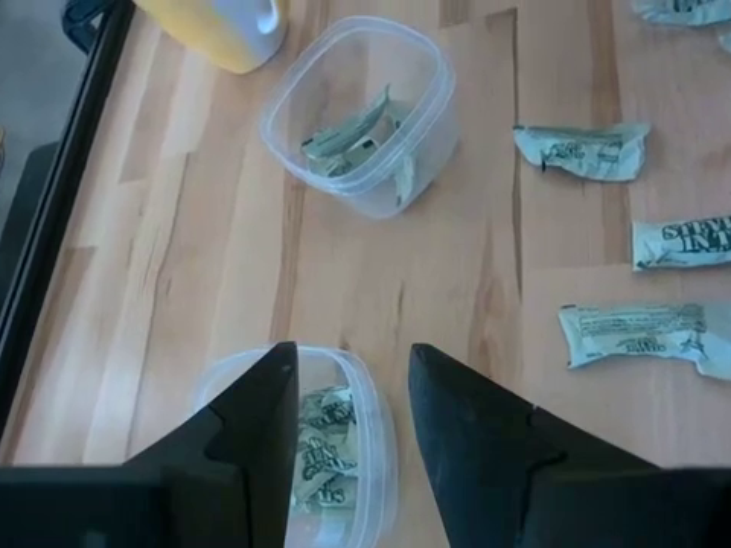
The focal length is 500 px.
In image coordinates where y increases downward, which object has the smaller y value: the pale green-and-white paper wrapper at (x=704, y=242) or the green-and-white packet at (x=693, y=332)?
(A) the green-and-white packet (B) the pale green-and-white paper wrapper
B
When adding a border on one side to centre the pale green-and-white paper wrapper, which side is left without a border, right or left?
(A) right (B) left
B
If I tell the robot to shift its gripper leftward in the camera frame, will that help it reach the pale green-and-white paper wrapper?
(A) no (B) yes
A
